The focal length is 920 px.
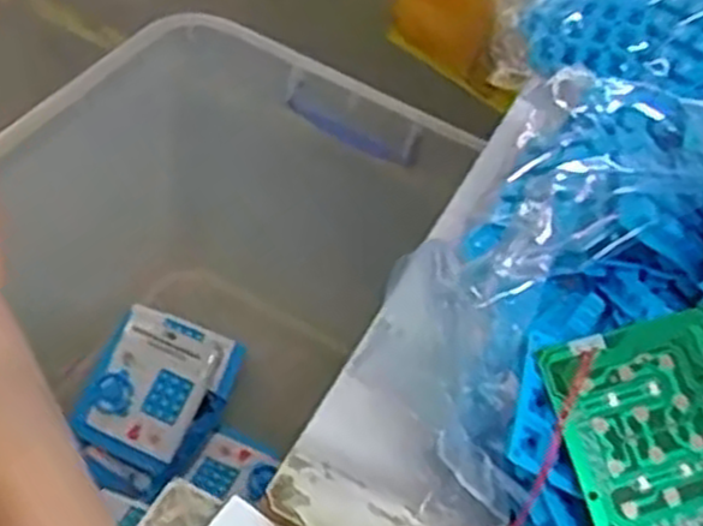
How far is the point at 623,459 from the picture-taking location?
303mm

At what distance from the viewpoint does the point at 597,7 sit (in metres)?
0.544

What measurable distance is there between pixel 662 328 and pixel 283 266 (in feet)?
3.299

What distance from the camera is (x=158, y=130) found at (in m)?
1.291

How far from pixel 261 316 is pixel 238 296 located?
43mm

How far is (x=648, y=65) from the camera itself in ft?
1.690

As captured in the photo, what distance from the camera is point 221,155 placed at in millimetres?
1309

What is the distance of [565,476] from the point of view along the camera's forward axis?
0.999ft

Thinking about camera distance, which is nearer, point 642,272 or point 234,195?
point 642,272

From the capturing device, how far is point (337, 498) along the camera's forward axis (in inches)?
13.62

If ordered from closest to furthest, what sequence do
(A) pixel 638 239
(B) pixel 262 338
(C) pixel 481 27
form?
(A) pixel 638 239 → (B) pixel 262 338 → (C) pixel 481 27

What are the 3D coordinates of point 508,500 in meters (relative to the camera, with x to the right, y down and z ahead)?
(0.055, 0.083, 0.316)

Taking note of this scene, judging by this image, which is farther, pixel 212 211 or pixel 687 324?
pixel 212 211

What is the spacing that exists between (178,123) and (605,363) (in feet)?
3.492

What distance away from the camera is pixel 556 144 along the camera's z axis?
42.5cm

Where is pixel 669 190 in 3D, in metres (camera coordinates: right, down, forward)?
(0.135, -0.030, 0.397)

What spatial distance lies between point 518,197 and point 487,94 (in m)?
1.256

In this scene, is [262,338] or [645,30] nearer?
[645,30]

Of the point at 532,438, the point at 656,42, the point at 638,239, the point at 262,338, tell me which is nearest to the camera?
the point at 532,438

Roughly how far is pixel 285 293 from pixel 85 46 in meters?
0.637

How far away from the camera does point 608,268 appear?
0.419m

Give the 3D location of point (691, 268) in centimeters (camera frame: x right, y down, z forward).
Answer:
(14.6, 0.3, 40.0)

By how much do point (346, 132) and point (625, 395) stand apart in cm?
80.6
